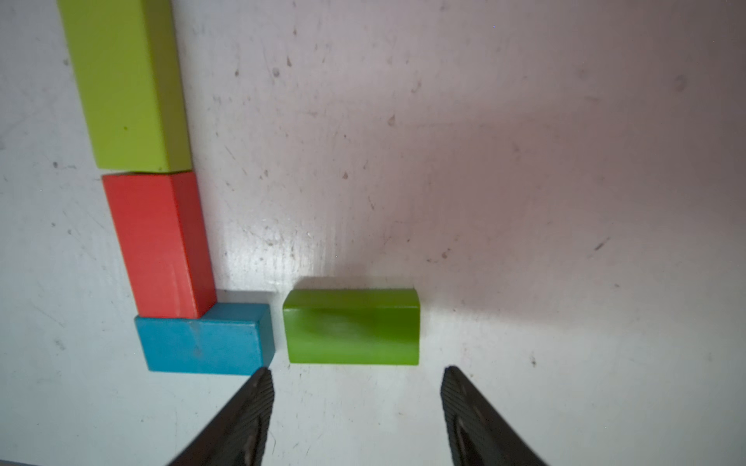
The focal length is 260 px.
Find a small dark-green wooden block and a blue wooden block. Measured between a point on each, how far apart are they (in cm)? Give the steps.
Small dark-green wooden block: at (351, 327), depth: about 11.4 cm
Blue wooden block: at (201, 343), depth: about 12.4 cm
Offset in the image plane: about 7.2 cm
Depth offset = 12.4 - 11.4 = 1.0 cm
Total distance = sqrt(offset in the image plane^2 + depth offset^2) = sqrt(7.2^2 + 1.0^2) = 7.3 cm
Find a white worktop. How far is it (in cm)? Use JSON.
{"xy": [525, 160], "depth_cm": 10.5}
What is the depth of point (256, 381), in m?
0.084
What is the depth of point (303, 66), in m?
0.099
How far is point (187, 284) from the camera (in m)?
0.114
